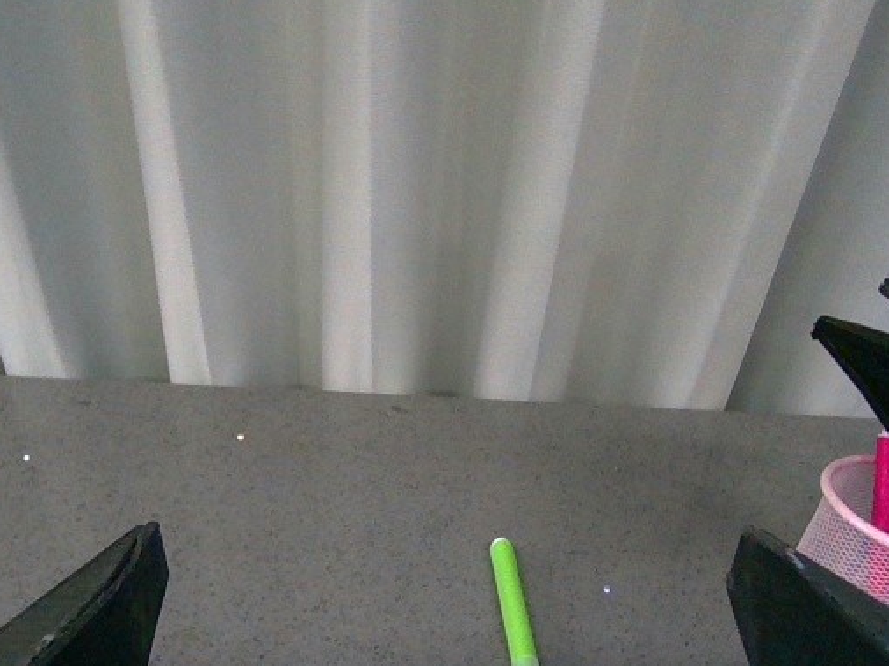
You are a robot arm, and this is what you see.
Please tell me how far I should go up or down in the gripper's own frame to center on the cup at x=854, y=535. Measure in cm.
The up/down move of the end effector in its own frame that lines it up with the cup at x=854, y=535 is 17.6cm down.
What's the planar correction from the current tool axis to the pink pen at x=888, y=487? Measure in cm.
Move the gripper 26.4cm to the right and 15.3cm down.
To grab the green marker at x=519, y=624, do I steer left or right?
That's right.
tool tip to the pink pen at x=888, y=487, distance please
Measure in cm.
Looks like 37.7cm.
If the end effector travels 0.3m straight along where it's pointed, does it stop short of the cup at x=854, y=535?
no
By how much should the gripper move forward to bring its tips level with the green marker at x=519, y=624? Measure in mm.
About 216mm along the axis.
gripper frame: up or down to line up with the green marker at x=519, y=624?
Shift down.
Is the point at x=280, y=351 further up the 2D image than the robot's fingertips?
Yes.
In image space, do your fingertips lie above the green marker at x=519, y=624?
Yes.
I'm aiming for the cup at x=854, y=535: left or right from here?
Should be right.
